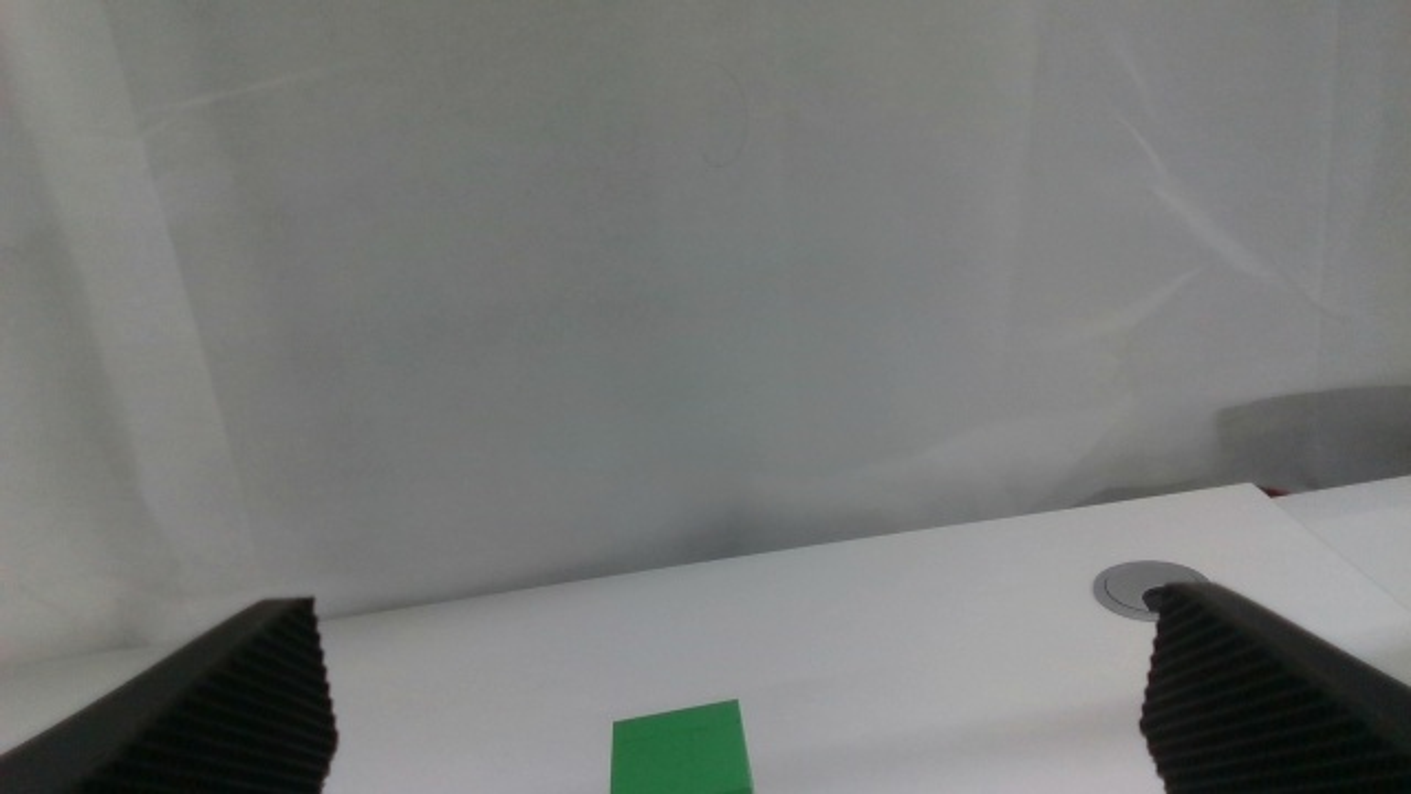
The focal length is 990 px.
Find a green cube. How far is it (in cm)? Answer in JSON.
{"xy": [682, 748], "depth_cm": 37.8}
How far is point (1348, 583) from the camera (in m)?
0.496
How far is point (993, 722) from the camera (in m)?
0.438
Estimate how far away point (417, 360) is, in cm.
57.1
